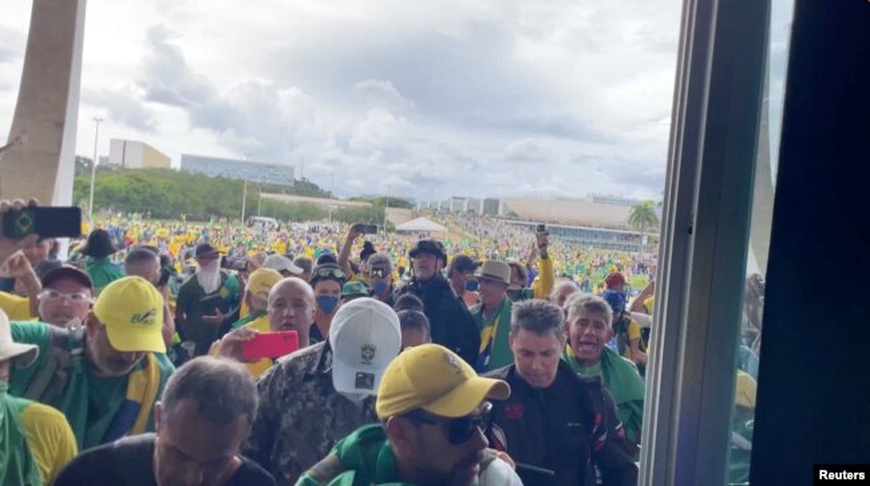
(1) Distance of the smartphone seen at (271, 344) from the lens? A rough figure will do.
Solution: about 10 feet
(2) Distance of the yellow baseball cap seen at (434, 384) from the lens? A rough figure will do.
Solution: about 7 feet
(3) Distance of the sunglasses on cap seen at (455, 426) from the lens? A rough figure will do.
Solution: about 7 feet
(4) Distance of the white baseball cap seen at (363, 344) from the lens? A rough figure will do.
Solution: about 9 feet
